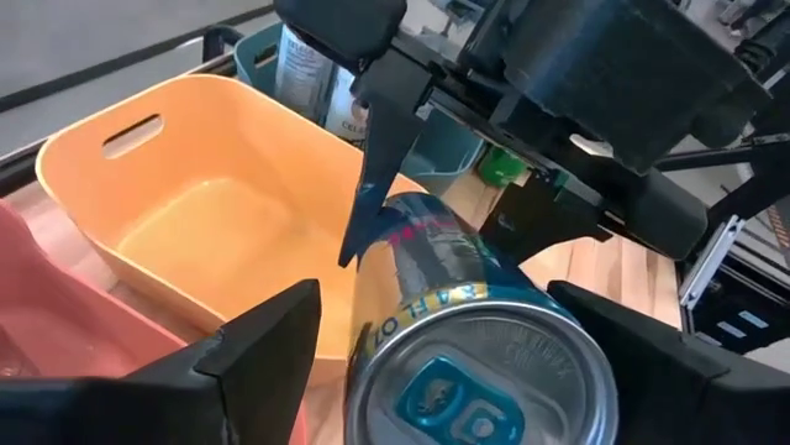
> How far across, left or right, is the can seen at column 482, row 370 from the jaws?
0.5cm to the right
